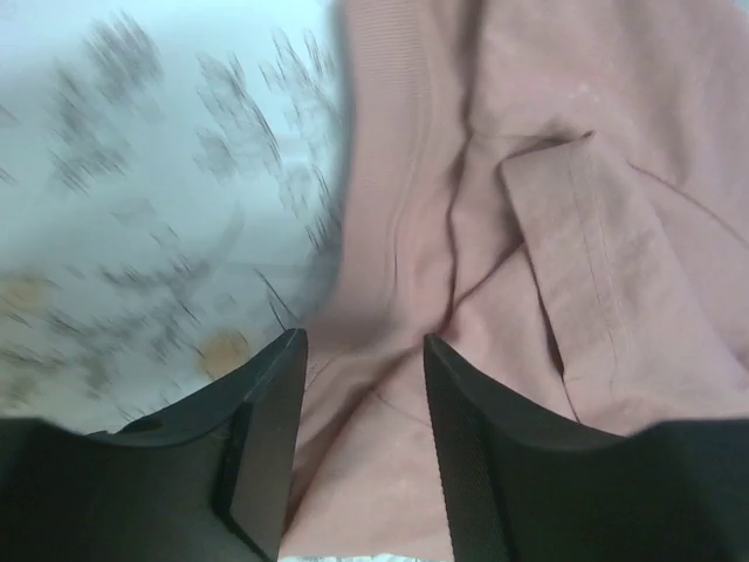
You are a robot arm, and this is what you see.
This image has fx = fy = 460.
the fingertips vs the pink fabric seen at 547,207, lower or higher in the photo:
lower
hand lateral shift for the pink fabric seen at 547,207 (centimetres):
right 7
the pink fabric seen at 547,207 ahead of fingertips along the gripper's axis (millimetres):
48
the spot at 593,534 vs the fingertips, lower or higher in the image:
lower
